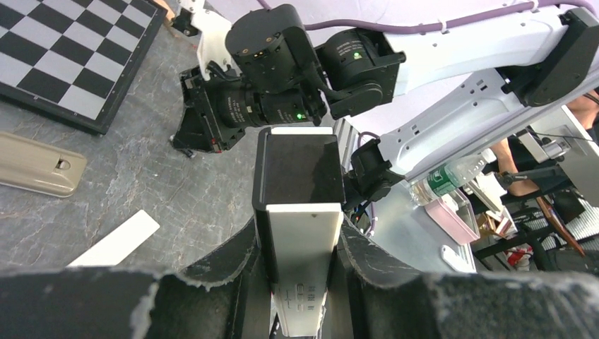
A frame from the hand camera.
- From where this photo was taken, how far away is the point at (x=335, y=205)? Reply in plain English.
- About 0.077 metres.
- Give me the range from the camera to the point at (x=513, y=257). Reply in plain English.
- That's 3.333 metres.
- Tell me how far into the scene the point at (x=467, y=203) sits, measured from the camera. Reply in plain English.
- About 1.011 metres from the camera.
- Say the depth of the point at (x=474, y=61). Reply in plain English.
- About 0.329 metres.
